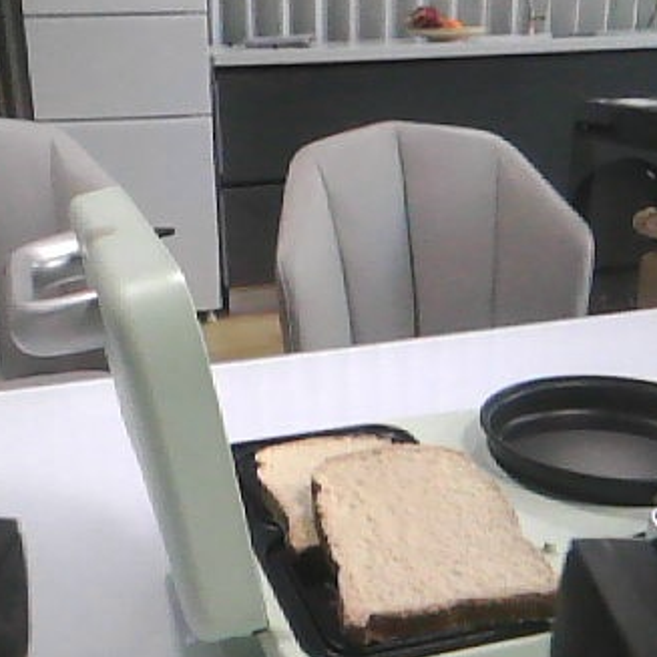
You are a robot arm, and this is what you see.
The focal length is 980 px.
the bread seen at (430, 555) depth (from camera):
47.7 cm
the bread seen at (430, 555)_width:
9.9 cm
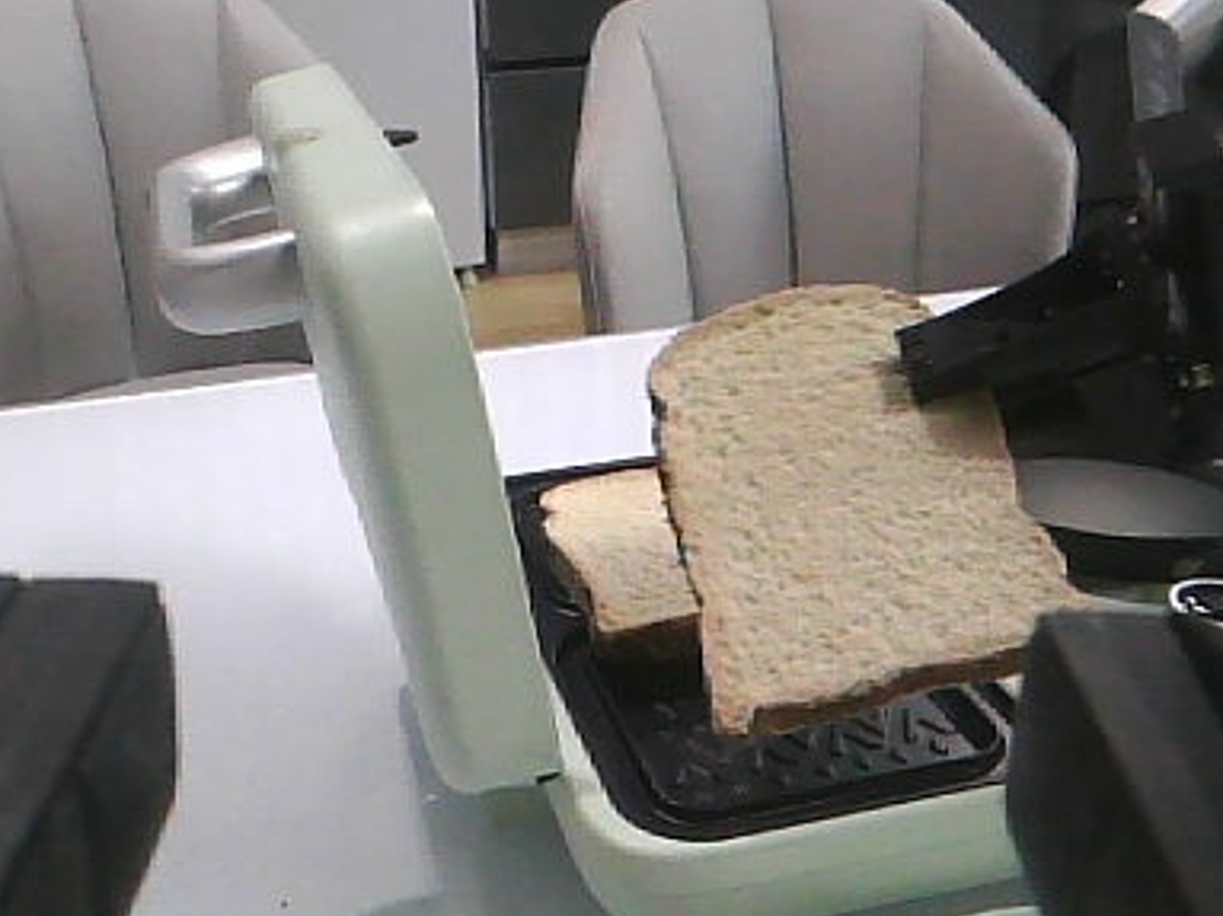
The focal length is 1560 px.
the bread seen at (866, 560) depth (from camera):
44.4 cm
